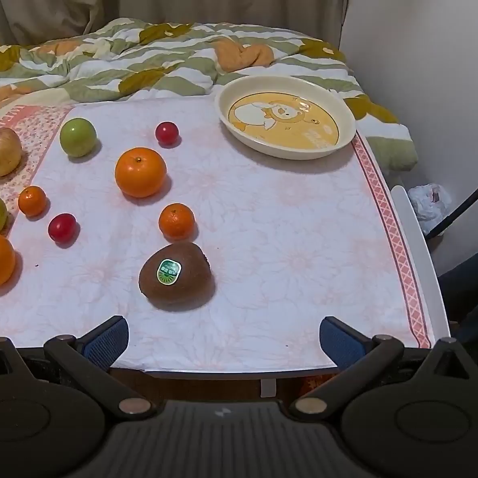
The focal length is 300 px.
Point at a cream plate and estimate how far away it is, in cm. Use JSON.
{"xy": [285, 117], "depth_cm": 41.2}
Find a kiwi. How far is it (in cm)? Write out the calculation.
Location: (176, 275)
Edge pixels: (142, 292), (207, 260)
Apparent size = √((207 - 142)² + (292 - 260)²) = 72 px
Real size ≈ 6.3 cm
Distance from the camera = focal length × real size / apparent size = 300 × 6.3 / 72 = 26.2 cm
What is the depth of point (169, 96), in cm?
68.8
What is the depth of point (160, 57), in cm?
87.2
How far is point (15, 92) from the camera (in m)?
0.764
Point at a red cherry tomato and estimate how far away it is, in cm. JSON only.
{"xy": [61, 228], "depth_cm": 28.8}
